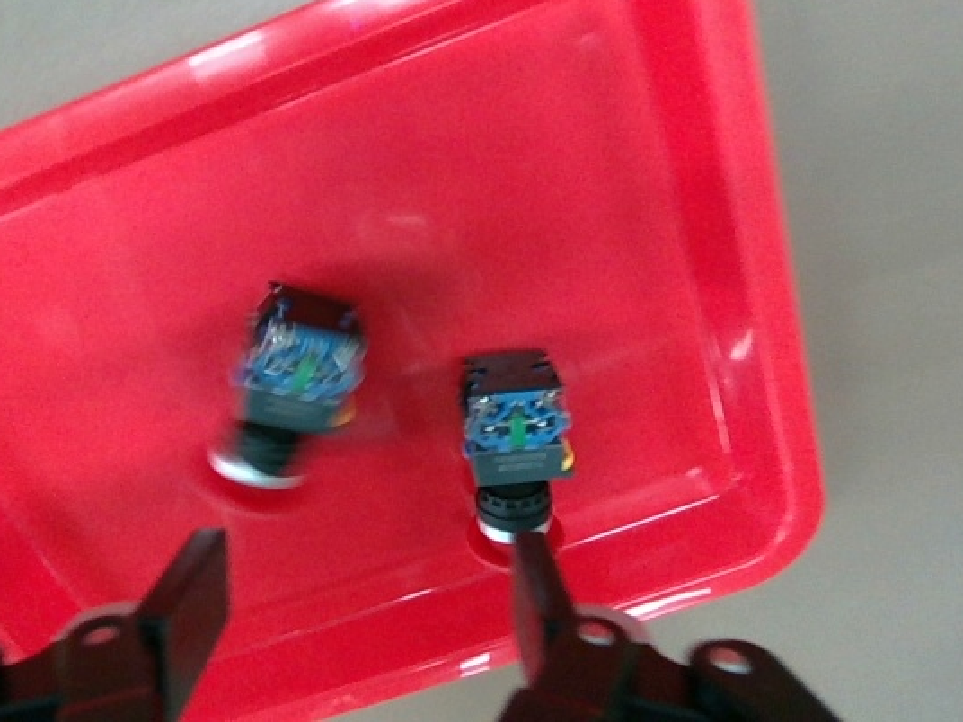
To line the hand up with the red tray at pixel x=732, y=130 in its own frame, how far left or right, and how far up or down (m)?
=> The in-plane displacement from the gripper axis to the red tray at pixel x=732, y=130 amounts to 0.108 m right and 0.109 m up.
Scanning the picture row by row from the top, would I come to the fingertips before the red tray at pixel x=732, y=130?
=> No.
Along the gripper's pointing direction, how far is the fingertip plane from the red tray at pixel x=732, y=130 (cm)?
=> The fingertips would draw level with the red tray at pixel x=732, y=130 after a forward move of 5.8 cm.
